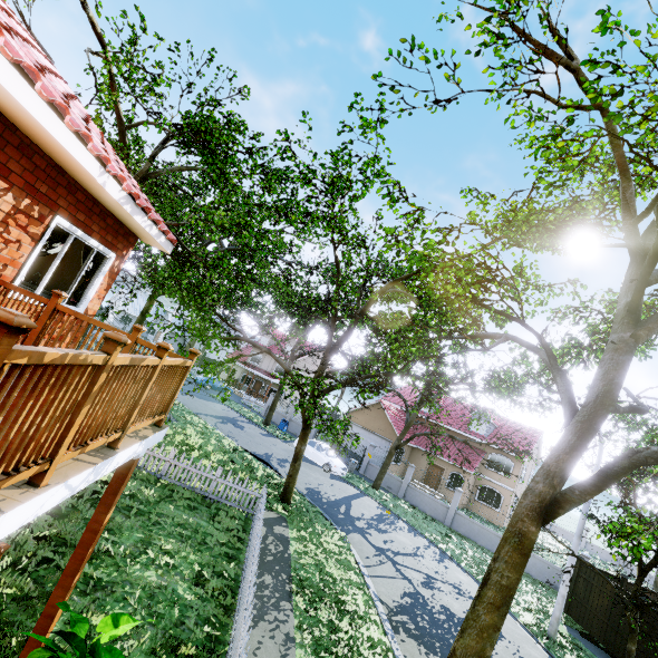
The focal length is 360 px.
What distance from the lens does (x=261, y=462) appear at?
68.0 feet

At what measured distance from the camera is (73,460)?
119 inches

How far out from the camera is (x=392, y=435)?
33.1 meters

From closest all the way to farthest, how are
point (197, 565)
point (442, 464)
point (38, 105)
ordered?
point (38, 105), point (197, 565), point (442, 464)

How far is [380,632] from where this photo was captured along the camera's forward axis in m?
9.70

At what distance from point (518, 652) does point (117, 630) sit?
13706mm

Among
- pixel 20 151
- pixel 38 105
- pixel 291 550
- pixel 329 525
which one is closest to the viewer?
pixel 38 105

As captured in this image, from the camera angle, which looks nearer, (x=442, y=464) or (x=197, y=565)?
(x=197, y=565)

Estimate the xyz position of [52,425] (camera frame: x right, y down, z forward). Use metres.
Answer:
(-1.76, 0.61, 2.36)

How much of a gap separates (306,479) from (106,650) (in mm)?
18428

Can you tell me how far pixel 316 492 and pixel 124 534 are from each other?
1205 centimetres

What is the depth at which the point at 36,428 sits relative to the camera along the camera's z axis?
2.20m

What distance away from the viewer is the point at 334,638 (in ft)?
28.2

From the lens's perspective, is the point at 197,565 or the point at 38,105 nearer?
the point at 38,105

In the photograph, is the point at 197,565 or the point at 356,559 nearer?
the point at 197,565

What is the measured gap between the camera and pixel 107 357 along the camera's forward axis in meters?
2.56

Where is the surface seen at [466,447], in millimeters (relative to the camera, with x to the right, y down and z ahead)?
(13369, 11426, 34318)

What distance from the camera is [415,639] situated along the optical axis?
10.0 meters

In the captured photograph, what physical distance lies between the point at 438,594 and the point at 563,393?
10.9 metres

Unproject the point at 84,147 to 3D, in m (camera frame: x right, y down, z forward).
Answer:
(-3.12, -2.33, 4.62)

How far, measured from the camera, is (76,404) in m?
2.48

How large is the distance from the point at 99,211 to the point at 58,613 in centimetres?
590

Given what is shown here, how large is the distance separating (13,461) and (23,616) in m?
5.92
